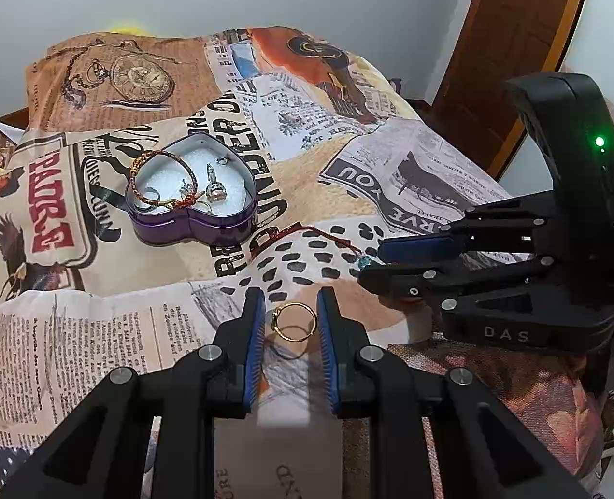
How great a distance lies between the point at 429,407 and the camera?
6.7 cm

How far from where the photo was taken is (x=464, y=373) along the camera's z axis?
70 millimetres

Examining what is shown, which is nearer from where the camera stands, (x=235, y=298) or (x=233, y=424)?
(x=233, y=424)

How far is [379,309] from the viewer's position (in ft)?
0.52

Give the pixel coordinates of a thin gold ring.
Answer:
(293, 322)

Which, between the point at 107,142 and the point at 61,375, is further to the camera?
the point at 107,142

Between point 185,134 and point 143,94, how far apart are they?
0.25m

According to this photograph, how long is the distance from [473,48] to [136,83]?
2.09 metres

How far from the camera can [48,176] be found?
188mm

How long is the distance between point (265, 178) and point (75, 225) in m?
0.18

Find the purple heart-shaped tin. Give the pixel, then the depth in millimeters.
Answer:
[215,230], 204 millimeters

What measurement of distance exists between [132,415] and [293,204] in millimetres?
192

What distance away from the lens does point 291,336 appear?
147 mm

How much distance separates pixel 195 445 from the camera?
5.0 cm

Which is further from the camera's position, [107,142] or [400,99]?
[400,99]

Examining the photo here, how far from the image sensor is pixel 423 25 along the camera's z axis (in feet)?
4.75

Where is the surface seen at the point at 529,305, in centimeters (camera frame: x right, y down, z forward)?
(9.2, 2.5, 9.6)

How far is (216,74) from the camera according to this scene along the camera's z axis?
1.750 feet

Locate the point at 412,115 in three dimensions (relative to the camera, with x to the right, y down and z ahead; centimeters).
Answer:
(23.3, -28.5, 57.0)
